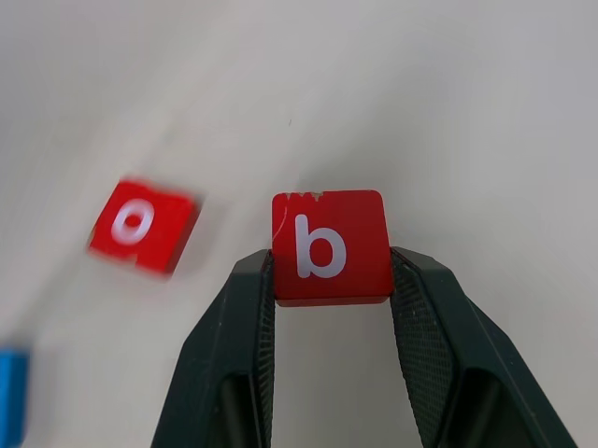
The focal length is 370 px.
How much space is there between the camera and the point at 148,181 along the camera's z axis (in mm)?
149

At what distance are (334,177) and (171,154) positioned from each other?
68mm

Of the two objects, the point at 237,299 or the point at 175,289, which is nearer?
the point at 237,299

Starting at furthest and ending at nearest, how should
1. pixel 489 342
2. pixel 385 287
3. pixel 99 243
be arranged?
pixel 99 243 → pixel 385 287 → pixel 489 342

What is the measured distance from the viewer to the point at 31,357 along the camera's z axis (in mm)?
126

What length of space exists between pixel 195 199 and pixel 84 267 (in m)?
0.048

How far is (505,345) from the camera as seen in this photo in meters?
0.063

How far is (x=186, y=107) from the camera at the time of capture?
163mm

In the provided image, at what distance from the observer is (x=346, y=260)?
94 millimetres

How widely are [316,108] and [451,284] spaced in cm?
11.2

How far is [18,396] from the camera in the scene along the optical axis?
11.7 cm

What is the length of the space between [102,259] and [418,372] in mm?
118

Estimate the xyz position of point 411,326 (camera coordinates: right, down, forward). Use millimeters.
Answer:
(24, 22, 78)

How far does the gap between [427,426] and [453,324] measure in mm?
22

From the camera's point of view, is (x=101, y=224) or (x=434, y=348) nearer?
(x=434, y=348)

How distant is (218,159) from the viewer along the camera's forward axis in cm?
15.3

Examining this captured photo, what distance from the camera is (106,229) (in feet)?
0.434

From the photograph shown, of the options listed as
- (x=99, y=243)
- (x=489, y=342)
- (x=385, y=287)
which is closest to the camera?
(x=489, y=342)

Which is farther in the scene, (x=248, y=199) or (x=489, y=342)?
(x=248, y=199)

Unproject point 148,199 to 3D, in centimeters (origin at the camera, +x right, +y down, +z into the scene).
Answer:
(-5.5, -0.9, 13.7)

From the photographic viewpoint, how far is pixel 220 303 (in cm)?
7.1

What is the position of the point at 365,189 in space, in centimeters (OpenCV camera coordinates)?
(2.8, -1.4, 14.8)

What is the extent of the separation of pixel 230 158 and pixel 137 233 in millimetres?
48
